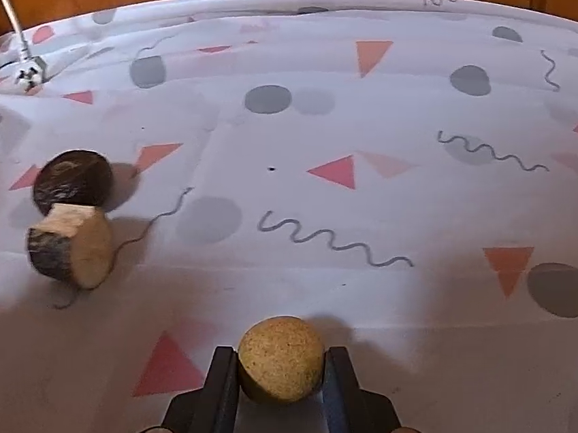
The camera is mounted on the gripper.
Question: Moving from the small round tan fruit at [280, 361] to the dark round fruit at [73, 179], does the horizontal pixel coordinate increase? Answer in JSON.
Answer: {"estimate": "no"}

Question: A gripper sweeps horizontally across the image from the right edge to the left edge. Which does it pass first, the small round tan fruit at [280, 361] or the dark round fruit at [73, 179]? Answer in JSON.
Answer: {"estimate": "the small round tan fruit"}

Question: Which would a tape measure from the camera show a bigger reading for, the dark round fruit at [73, 179] or the small round tan fruit at [280, 361]? Answer in JSON.
Answer: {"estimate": "the dark round fruit"}

Question: Does `assert z(the small round tan fruit at [280, 361]) >= z(the dark round fruit at [73, 179])` pass, with z the distance along the camera's optical axis? Answer in JSON.
Answer: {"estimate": "no"}

